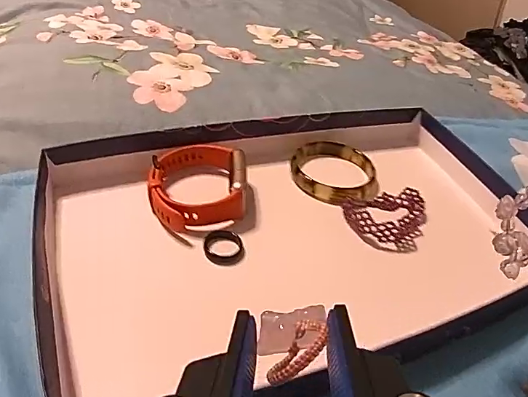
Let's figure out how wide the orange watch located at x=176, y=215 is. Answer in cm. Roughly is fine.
6 centimeters
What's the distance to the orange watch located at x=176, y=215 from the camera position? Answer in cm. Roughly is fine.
24 centimeters
